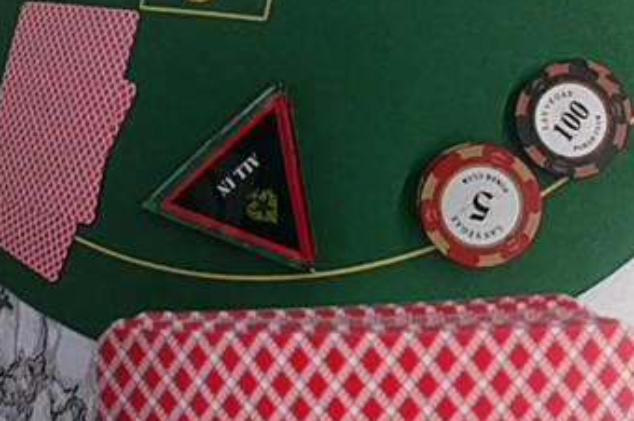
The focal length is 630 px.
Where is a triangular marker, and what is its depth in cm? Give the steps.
Position in the image: (239, 189)
Edges: (227, 238), (286, 91)
Apparent size = √((286 − 227)² + (238 − 91)²) = 158 px
True size ≈ 5.7 cm
Distance = focal length × true size ÷ apparent size = 630 × 5.7 ÷ 158 = 22.7 cm
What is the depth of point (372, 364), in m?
0.064
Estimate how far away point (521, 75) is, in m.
0.217
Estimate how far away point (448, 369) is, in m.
0.063
